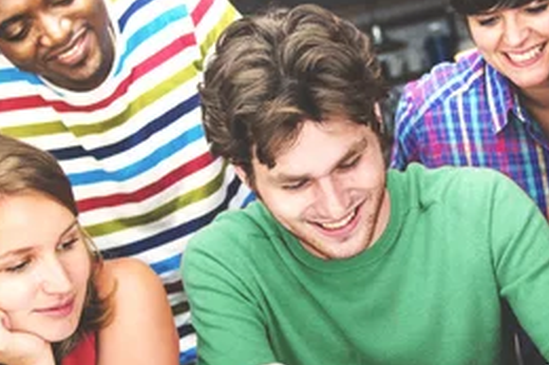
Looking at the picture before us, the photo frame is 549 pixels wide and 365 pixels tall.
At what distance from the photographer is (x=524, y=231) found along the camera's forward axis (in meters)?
1.83

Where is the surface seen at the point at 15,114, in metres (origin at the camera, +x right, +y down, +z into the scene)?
(-0.52, -0.14, 2.43)

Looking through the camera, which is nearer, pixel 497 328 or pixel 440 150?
pixel 497 328

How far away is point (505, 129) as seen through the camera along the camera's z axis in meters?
2.43

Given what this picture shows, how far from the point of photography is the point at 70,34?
2.25 metres

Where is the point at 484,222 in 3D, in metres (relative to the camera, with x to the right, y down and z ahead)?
(0.34, 0.06, 1.86)

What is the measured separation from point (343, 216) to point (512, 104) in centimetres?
78

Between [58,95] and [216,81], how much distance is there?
71 centimetres

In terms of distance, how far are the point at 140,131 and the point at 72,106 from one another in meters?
0.14

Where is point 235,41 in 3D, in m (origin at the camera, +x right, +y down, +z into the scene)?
(-0.06, -0.21, 1.79)

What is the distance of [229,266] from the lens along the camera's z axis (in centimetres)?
187

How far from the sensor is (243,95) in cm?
173

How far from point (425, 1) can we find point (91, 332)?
7.15m

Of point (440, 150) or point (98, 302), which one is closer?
point (98, 302)

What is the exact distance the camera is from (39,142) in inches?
96.0

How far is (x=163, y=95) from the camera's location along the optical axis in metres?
2.41

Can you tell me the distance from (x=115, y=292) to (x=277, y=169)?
0.41 metres

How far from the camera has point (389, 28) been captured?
8.62 m

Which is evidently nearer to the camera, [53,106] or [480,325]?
[480,325]

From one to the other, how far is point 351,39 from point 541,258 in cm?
45

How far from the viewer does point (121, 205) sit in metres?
2.45
